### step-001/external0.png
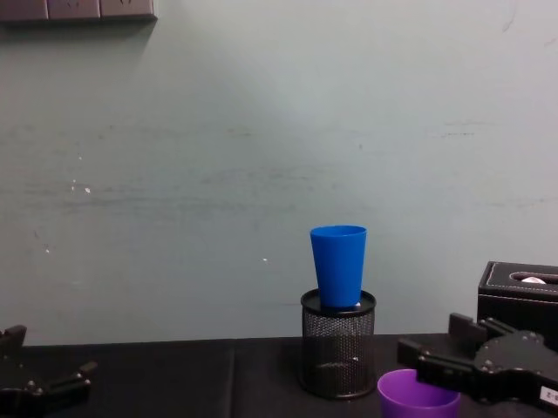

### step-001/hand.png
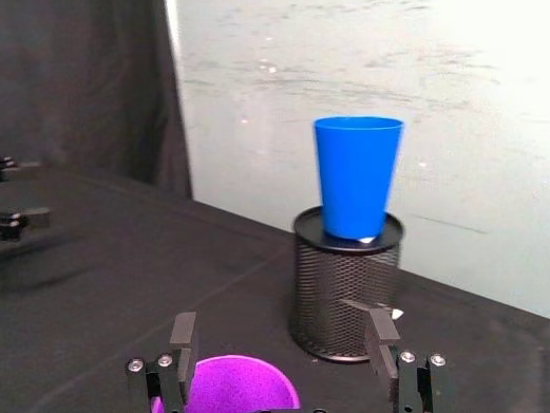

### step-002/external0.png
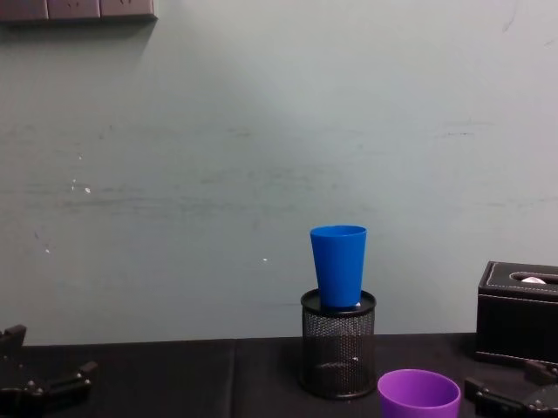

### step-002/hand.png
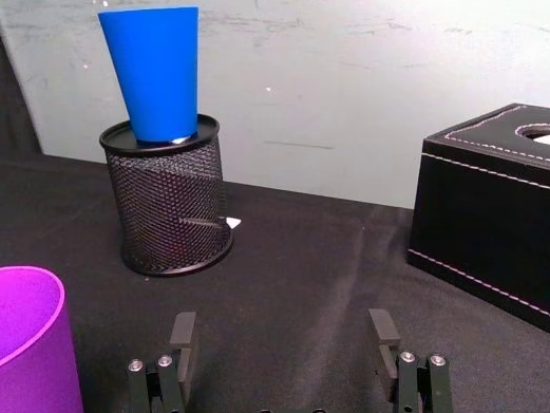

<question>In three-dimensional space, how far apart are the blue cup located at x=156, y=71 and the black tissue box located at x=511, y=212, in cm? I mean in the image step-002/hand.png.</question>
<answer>22.2</answer>
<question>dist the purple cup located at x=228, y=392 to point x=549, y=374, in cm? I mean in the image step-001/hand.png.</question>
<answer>24.9</answer>
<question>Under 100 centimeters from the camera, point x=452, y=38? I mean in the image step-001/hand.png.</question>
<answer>Yep</answer>
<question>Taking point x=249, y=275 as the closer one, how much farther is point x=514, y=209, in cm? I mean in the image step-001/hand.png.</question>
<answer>17.3</answer>
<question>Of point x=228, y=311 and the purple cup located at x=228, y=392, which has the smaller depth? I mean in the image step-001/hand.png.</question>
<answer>purple cup located at x=228, y=392</answer>
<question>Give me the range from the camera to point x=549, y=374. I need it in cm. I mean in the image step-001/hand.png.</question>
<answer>31.8</answer>
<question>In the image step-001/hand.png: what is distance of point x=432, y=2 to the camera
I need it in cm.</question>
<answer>60.8</answer>
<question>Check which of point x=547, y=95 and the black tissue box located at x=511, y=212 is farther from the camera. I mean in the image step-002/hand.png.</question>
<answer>point x=547, y=95</answer>
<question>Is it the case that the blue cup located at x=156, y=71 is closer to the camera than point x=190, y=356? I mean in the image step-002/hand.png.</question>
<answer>Nope</answer>
